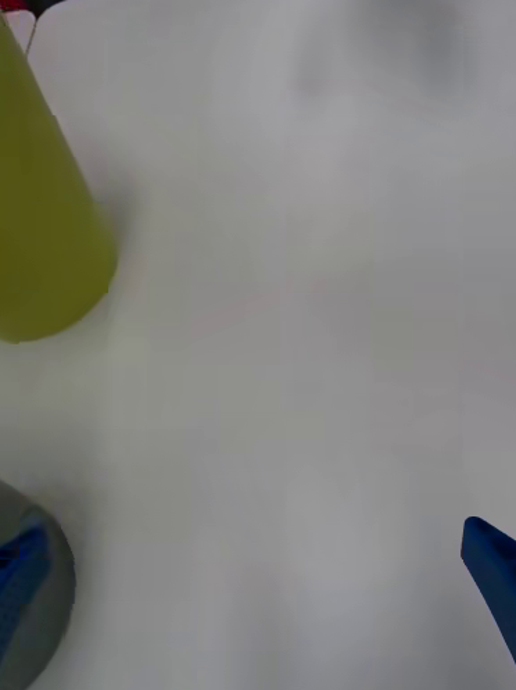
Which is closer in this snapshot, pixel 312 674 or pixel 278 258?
pixel 312 674

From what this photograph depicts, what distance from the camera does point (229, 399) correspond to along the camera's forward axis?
1.392 feet

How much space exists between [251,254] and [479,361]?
0.698 feet

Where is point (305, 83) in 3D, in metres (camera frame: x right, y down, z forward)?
(0.050, -0.272, 0.590)

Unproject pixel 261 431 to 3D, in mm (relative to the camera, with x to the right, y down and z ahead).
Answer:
(3, 65, 406)

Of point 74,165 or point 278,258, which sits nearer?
point 74,165

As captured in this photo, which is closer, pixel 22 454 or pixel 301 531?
pixel 301 531

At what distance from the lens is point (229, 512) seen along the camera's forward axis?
1.245 feet

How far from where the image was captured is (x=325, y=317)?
44.3cm

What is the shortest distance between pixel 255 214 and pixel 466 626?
374mm

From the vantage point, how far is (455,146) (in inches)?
19.83

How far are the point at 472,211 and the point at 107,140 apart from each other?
0.392m

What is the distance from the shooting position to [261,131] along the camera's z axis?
1.867ft

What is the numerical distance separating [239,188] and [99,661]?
1.365ft

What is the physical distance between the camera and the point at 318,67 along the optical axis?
599 millimetres

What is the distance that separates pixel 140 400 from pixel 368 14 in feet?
1.637

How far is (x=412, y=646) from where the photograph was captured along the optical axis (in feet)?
1.035

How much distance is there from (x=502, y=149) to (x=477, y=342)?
0.198 meters

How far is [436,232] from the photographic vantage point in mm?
462

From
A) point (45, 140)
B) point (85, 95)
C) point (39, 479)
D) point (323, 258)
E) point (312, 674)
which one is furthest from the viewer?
point (85, 95)

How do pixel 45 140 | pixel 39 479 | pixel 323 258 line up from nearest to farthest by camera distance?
1. pixel 45 140
2. pixel 39 479
3. pixel 323 258

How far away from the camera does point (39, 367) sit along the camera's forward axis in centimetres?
47.9

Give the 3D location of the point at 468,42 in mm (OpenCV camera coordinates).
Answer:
(213, -305, 569)
